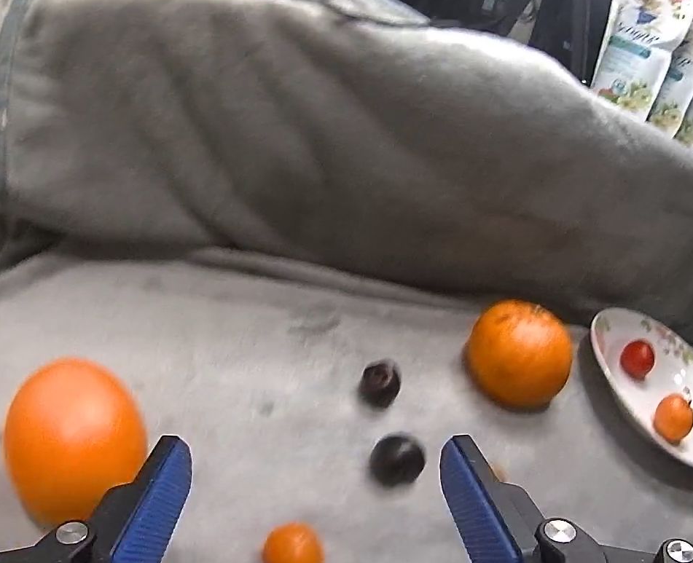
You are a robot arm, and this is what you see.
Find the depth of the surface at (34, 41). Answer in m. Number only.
0.208
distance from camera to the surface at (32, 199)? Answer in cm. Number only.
23.0
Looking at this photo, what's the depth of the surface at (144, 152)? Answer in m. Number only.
0.269
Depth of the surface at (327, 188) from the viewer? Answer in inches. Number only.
11.4
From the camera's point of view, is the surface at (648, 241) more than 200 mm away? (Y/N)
Y.
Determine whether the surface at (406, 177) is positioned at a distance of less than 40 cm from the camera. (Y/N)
Y.
